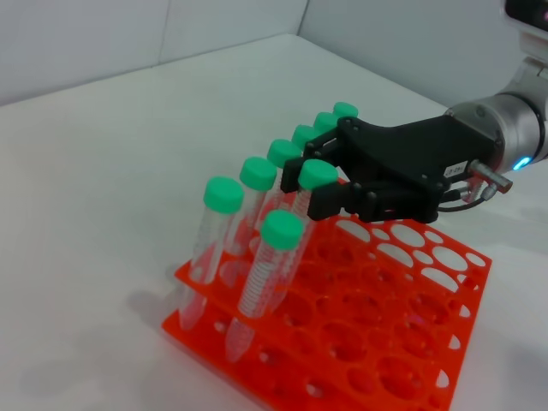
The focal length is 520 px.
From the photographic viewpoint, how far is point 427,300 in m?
0.38

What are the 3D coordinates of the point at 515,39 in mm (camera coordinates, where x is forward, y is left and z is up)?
(806, -379, 257)

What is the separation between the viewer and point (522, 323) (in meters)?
0.46

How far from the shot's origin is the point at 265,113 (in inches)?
25.54

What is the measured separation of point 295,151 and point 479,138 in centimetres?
12.5

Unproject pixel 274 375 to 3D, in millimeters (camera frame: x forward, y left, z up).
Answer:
(326, -4, -104)

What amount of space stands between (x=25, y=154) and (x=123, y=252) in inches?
5.34

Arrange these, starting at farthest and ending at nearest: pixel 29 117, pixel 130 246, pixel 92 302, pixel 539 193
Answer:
pixel 539 193
pixel 29 117
pixel 130 246
pixel 92 302

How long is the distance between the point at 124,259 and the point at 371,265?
17.9cm

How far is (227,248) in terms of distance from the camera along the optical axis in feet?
1.06

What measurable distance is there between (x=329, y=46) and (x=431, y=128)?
64.8 centimetres

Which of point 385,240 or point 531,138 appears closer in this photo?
point 531,138

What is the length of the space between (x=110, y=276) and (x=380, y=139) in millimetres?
204

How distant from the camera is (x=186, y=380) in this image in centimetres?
31.5

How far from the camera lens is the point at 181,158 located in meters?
0.51

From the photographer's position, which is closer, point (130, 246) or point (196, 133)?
point (130, 246)

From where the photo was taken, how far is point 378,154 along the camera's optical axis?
31.4cm

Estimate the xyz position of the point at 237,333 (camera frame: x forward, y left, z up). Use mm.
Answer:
(314, 18, -75)

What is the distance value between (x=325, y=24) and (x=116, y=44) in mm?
477

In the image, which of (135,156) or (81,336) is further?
(135,156)

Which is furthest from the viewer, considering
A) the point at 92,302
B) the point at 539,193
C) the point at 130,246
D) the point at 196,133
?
the point at 539,193

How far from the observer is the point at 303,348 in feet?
0.98

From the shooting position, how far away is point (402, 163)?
1.013ft
